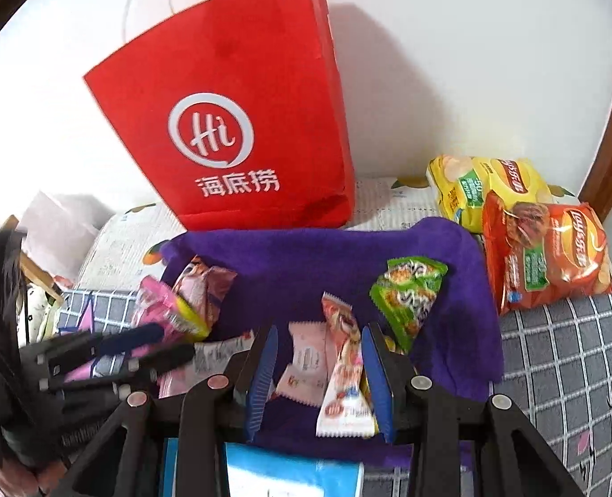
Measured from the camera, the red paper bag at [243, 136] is 22.2 centimeters away.
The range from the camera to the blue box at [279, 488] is 12.4 centimeters.
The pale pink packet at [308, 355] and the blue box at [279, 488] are 11.3 centimeters apart.
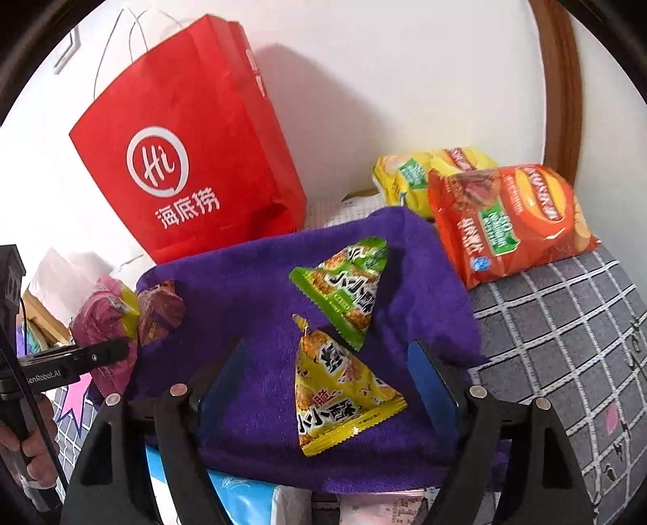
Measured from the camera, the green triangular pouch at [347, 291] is 16.9 centimeters away.
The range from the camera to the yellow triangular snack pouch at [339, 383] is 12.4 centimeters.
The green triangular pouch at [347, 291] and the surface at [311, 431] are 9.5 centimeters apart.
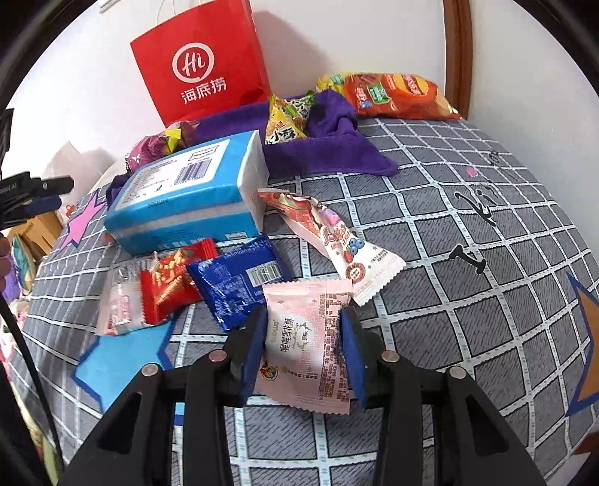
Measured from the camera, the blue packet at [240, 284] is 13.6 centimeters away.
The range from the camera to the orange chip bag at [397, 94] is 27.8 centimeters.
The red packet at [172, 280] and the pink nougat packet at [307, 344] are 10.2 centimeters apart.
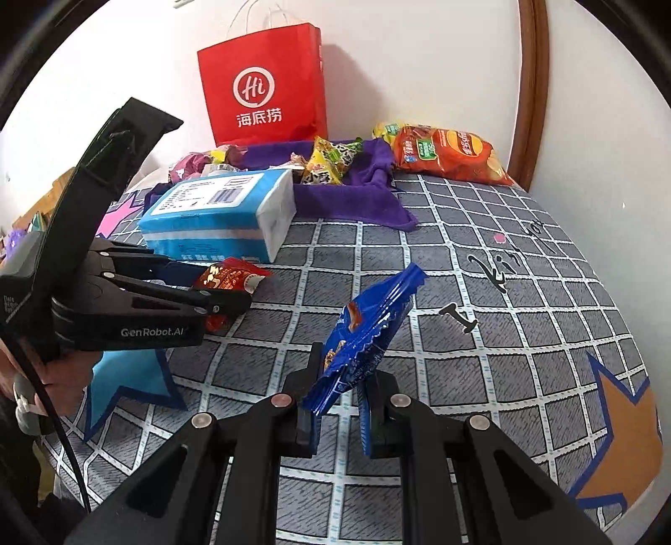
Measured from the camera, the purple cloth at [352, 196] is 25.2 centimeters away.
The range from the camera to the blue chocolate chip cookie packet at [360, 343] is 8.2 centimeters.
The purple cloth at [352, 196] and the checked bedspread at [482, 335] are 17.9 centimeters apart.
